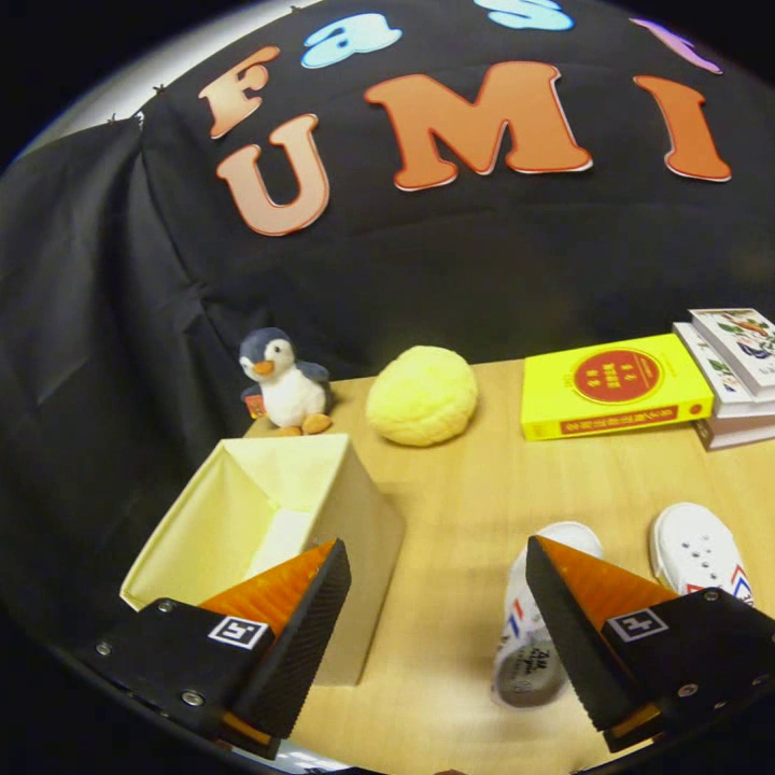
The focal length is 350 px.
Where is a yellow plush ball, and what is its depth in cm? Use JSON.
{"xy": [424, 394], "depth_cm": 47.5}
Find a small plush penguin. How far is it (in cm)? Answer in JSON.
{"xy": [295, 380], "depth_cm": 59.9}
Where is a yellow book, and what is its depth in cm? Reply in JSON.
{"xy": [620, 385], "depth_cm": 44.8}
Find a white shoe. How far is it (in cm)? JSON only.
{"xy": [696, 561], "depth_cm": 22.1}
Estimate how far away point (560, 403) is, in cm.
46.9
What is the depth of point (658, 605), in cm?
6.7
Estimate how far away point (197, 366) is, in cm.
88.6
